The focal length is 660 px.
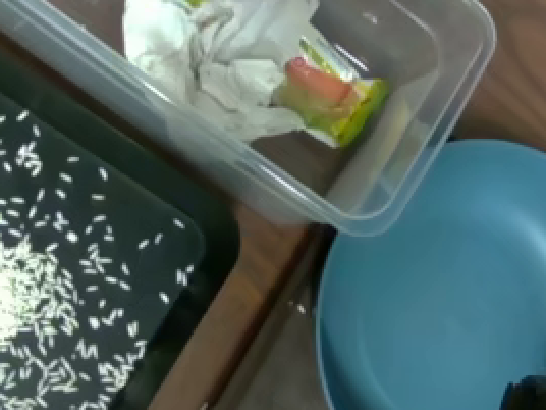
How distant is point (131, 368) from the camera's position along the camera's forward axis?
0.342 m

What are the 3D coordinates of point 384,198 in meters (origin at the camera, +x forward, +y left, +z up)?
(0.298, -0.048, 0.003)

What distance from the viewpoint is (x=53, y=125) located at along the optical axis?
13.54 inches

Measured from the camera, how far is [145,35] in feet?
1.158

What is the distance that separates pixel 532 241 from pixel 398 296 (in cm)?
9.1

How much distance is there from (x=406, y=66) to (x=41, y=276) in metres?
0.228

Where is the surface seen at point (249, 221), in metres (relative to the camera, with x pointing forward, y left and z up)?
(0.374, 0.014, -0.009)

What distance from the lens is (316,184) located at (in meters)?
0.381

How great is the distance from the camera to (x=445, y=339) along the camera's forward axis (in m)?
0.395

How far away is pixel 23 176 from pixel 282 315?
0.158 meters

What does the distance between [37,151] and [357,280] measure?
188 mm

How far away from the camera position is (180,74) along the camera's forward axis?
1.139 feet

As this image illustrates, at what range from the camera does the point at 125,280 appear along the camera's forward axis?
34.7cm

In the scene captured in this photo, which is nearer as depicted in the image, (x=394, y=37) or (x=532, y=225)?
(x=394, y=37)

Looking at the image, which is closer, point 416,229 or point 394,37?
point 394,37

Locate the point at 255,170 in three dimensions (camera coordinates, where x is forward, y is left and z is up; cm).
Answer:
(28.3, 0.8, 1.5)

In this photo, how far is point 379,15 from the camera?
361mm

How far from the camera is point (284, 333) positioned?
0.370 metres

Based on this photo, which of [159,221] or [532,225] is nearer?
[159,221]

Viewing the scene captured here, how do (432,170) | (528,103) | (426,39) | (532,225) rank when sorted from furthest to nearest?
(528,103), (532,225), (432,170), (426,39)

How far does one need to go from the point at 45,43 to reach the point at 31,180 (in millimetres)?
76

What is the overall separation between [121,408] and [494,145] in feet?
0.796

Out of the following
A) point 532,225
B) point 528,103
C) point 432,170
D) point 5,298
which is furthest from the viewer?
point 528,103
